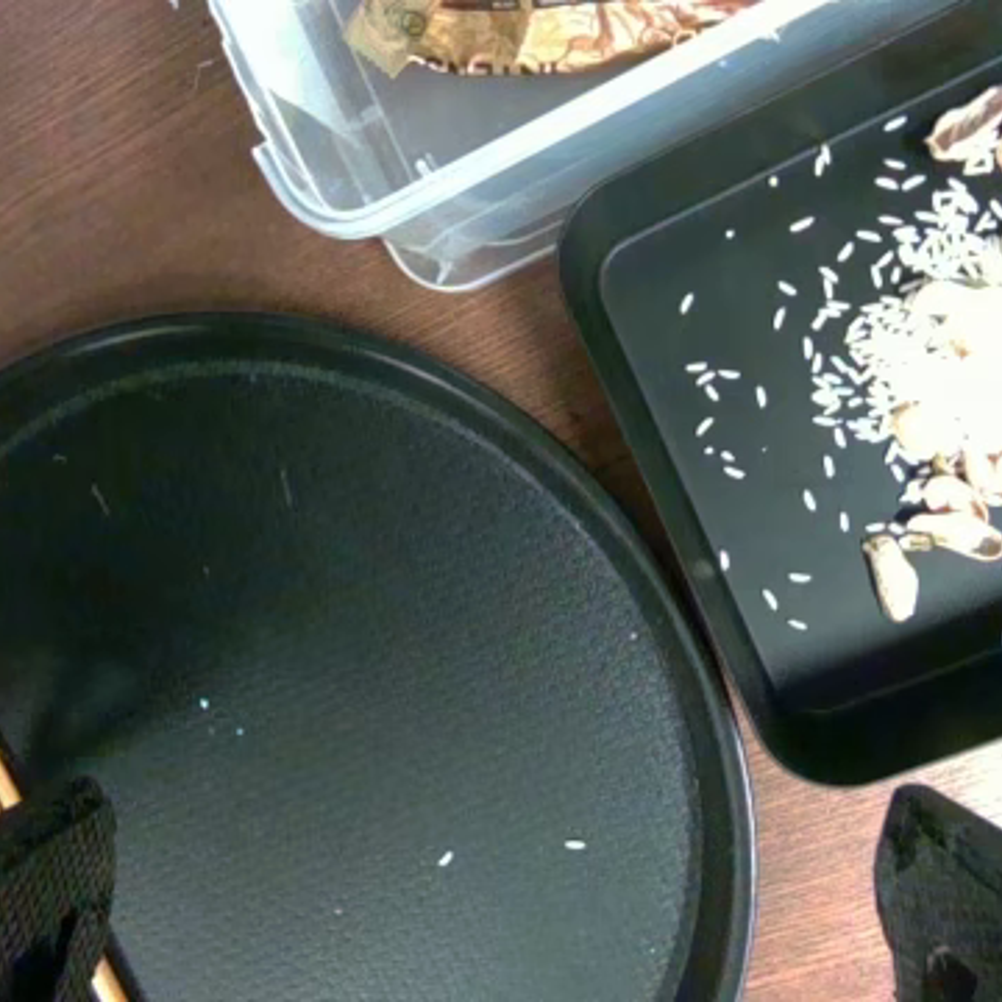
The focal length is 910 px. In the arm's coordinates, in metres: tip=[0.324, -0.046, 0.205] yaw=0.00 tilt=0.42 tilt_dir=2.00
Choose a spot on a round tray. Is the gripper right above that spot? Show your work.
Round tray: at (304, 641)
Going straight down, the gripper lands at: (607, 575)
Offset right in the image: about -0.107 m
Offset up in the image: about -0.028 m
Image right, in the arm's axes = (cos(yaw), sin(yaw)) = (cos(0.00), sin(0.00)) = (1.000, 0.000)
Image up, in the arm's axes = (-sin(yaw), cos(yaw)) = (0.000, 1.000)
Move = offset right * image right + offset up * image up = -0.107 * (1.000, 0.000) + (-0.028) * (0.000, 1.000) = (-0.107, -0.028) m
New position = tip + move = (0.324, -0.046) + (-0.107, -0.028) = (0.217, -0.074) m
Distance to move = sqrt((-0.107)^2 + (-0.028)^2) = 0.111 m
Lined up (within 0.02 m)? 0.111 >= 0.02, so no
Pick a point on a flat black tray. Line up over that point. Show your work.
Flat black tray: at (777, 558)
Going straight down, the gripper lands at: (607, 575)
Offset right in the image: about 0.054 m
Offset up in the image: about 0.007 m
Image right, in the arm's axes = (cos(yaw), sin(yaw)) = (cos(0.00), sin(0.00)) = (1.000, 0.000)
Image up, in the arm's axes = (-sin(yaw), cos(yaw)) = (0.000, 1.000)
Move = offset right * image right + offset up * image up = 0.054 * (1.000, 0.000) + 0.007 * (0.000, 1.000) = (0.054, 0.007) m
New position = tip + move = (0.324, -0.046) + (0.054, 0.007) = (0.378, -0.039) m
Distance to move = sqrt(0.054^2 + 0.007^2) = 0.054 m
Lined up already (within 0.02 m)? 0.054 >= 0.02, so no
